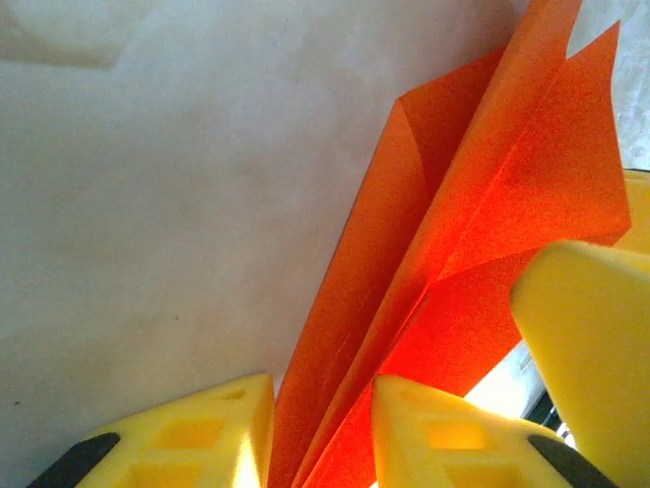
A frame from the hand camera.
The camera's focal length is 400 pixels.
Find the depth of the folded layers at (427, 254). Round it. Spell it out.
Answer: eleven centimetres
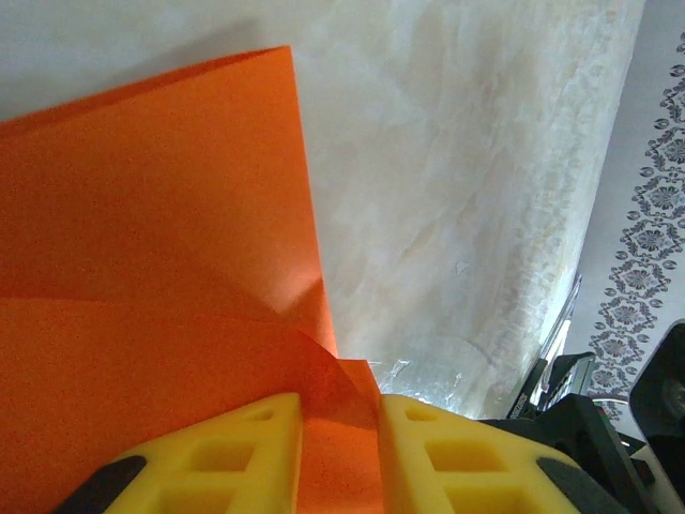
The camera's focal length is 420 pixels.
Find the depth of point (72, 241). Round it. Spell it out.
Answer: five centimetres
